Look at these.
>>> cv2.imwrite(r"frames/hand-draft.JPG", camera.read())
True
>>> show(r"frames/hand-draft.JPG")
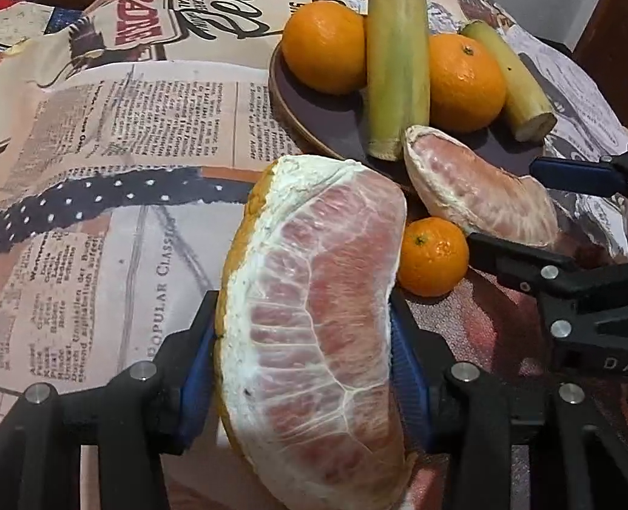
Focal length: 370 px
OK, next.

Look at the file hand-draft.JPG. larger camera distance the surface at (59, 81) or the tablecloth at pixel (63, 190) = The surface at (59, 81).
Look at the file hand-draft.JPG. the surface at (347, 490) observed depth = 0.09 meters.
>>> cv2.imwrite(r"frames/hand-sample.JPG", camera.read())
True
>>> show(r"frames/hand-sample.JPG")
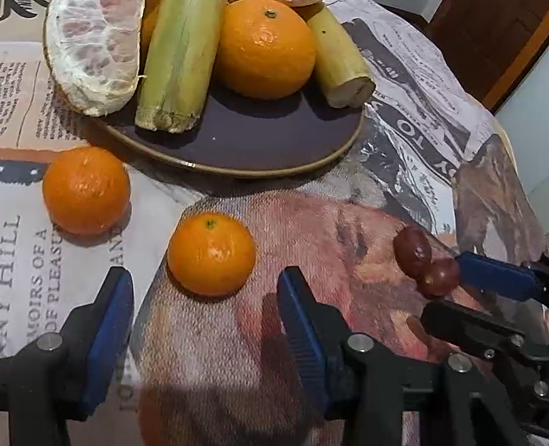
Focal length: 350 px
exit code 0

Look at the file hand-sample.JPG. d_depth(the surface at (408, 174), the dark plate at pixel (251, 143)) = 0.03 meters.
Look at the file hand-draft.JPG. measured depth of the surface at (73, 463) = 0.06 meters.
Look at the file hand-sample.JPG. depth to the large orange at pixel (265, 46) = 0.17 meters.
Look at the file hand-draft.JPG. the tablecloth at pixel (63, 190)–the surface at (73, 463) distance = 0.14 meters.
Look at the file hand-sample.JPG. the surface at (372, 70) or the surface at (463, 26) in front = The surface at (372, 70).
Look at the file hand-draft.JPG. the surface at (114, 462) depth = 0.05 meters.
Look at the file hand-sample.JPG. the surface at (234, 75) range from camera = 0.18 meters.
